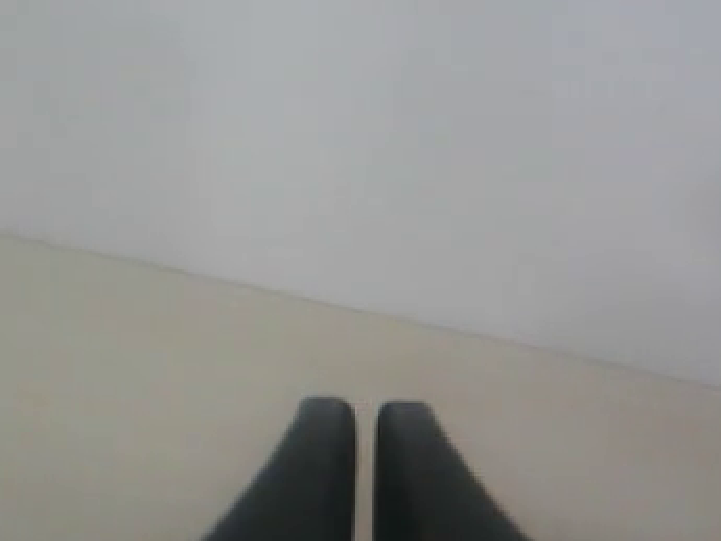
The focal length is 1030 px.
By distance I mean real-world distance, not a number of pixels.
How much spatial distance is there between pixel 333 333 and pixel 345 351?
26 millimetres

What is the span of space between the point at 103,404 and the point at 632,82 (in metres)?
0.364

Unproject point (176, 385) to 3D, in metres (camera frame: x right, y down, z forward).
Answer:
(-0.106, 0.066, 0.600)

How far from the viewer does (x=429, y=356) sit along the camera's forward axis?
26.65 inches

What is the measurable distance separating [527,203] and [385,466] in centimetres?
58.6

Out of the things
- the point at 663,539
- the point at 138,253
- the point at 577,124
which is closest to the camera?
the point at 663,539

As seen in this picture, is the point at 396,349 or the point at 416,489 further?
the point at 396,349

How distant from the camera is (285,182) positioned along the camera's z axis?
0.706 meters

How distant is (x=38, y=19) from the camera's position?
2.321 feet

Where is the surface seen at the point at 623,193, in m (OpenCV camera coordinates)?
(0.168, -0.049, 0.652)

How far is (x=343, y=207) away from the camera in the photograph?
0.702m

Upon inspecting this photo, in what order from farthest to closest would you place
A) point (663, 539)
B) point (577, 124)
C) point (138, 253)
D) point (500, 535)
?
point (138, 253)
point (577, 124)
point (663, 539)
point (500, 535)

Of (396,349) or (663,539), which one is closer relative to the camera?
(663,539)

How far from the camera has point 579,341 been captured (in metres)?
0.698

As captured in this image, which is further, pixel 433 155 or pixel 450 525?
pixel 433 155

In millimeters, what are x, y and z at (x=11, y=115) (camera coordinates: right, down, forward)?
(-250, -111, 742)

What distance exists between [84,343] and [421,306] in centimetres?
22.7

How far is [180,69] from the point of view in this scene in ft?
2.275

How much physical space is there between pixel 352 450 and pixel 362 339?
58.7 cm

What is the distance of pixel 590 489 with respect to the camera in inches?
21.75

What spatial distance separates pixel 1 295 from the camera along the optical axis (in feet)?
2.234

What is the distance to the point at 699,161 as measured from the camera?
0.633 metres

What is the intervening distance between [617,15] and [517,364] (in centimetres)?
23.1
